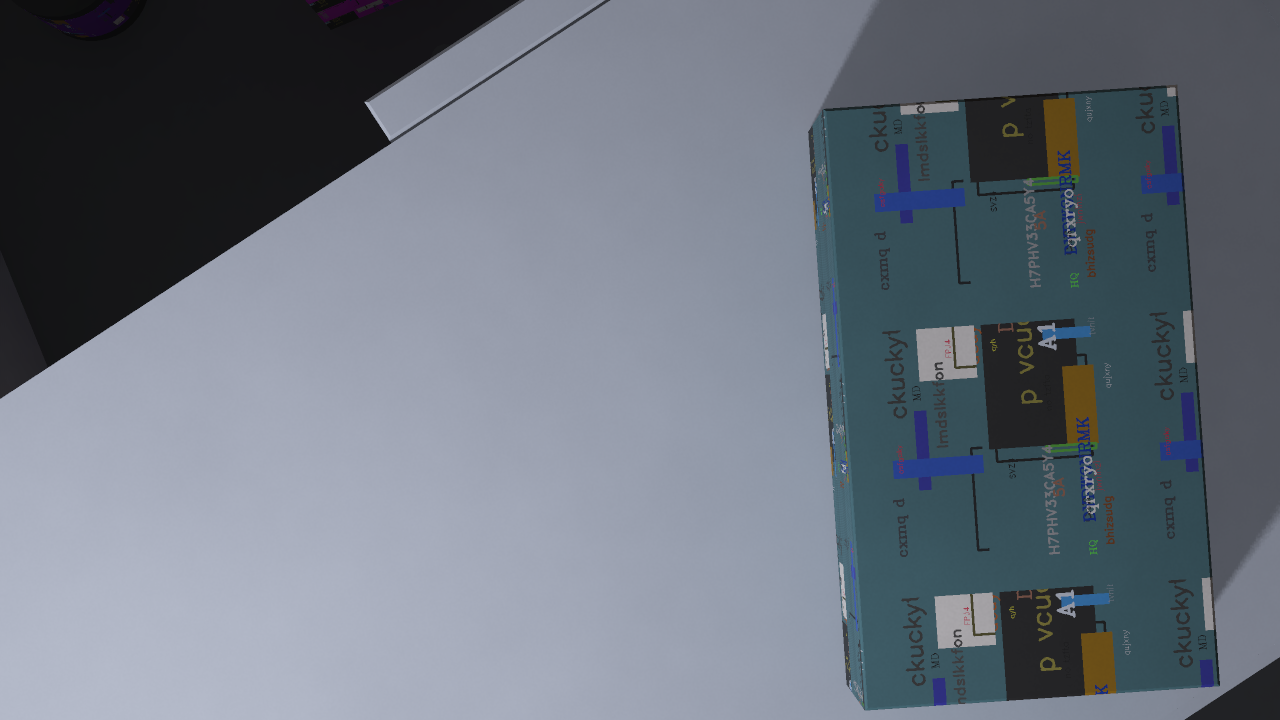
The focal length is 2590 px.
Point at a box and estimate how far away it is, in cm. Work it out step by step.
Location: (1013, 398)
Edges: (992, 97), (1034, 698)
Apparent size = sqrt((1034 - 992)^2 + (698 - 97)^2) = 602 px
Physical size ≈ 16.5 cm
Distance = focal length * physical size / apparent size = 2590 * 16.5 / 602 = 71.0 cm
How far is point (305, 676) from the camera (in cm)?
77.2
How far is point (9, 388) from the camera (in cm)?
127.3
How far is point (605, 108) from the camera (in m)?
0.773
